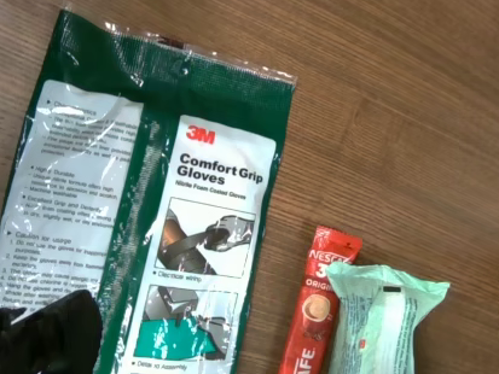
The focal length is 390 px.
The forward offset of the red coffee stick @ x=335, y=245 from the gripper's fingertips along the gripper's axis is 13.5 centimetres.
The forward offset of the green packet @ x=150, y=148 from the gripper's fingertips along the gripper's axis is 12.5 centimetres.
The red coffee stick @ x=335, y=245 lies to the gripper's right.
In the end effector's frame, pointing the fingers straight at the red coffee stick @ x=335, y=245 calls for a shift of 1.9 centimetres to the right and 8.0 centimetres down.
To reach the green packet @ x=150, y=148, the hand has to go left.
